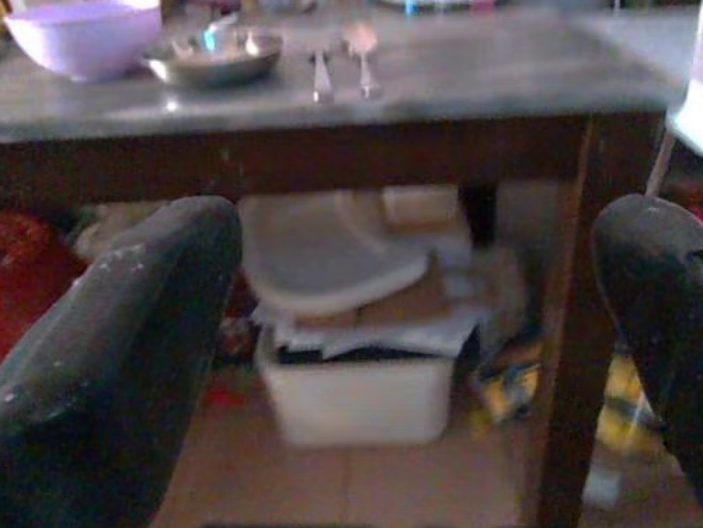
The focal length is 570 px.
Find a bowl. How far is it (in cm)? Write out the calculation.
Position in the image: (82, 33)
Edge pixels: (20, 47), (159, 32)
Apparent size = √((159 − 20)² + (47 − 32)²) = 140 px
Physical size ≈ 13.1 cm
Distance = focal length × physical size / apparent size = 570 × 13.1 / 140 = 53.3 cm
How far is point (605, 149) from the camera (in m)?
0.49
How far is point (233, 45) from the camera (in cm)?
57.6
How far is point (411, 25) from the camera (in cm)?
73.6
